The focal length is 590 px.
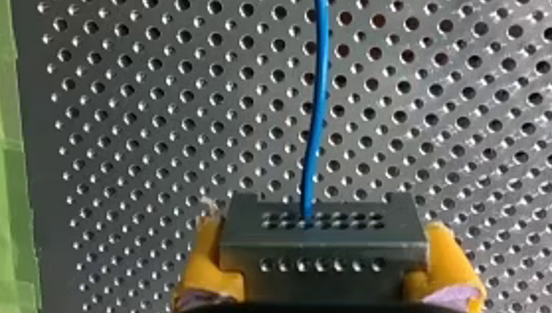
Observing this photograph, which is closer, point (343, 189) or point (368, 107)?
point (368, 107)

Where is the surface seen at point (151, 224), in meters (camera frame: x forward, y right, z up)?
(0.449, -0.092, -0.051)

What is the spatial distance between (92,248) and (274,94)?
0.196 meters

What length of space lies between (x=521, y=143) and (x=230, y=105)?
0.190 m

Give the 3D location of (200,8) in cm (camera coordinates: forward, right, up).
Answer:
(36.9, -4.6, 9.0)

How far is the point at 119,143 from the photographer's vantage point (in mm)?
422

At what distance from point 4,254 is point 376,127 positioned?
1.020 ft

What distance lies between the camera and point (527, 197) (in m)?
0.392

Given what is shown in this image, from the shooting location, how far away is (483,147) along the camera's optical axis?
37.8 cm

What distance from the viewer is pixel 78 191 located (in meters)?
0.447

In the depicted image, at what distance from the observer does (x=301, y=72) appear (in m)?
0.376

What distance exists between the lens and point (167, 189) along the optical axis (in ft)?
1.419

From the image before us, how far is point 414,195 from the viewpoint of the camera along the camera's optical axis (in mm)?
404

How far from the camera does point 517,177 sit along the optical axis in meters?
0.383

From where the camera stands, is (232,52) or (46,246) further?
(46,246)

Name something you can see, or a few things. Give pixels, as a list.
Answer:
- blue cable (319, 48)
- connector (319, 232)

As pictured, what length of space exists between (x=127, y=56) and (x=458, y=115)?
217 millimetres

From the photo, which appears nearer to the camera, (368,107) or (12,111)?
(368,107)
